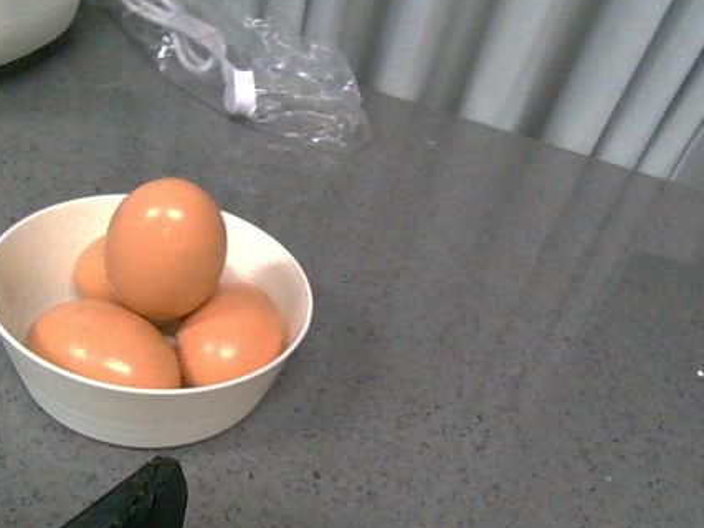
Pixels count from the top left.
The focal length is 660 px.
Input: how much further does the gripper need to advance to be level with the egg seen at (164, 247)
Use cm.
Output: ~13.6 centimetres
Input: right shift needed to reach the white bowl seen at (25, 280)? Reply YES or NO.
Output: NO
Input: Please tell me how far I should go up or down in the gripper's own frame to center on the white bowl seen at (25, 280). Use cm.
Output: Down by 3.9 centimetres
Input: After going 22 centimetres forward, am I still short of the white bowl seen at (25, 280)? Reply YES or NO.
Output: NO
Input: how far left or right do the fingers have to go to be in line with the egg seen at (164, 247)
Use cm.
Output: Left by 8.6 centimetres
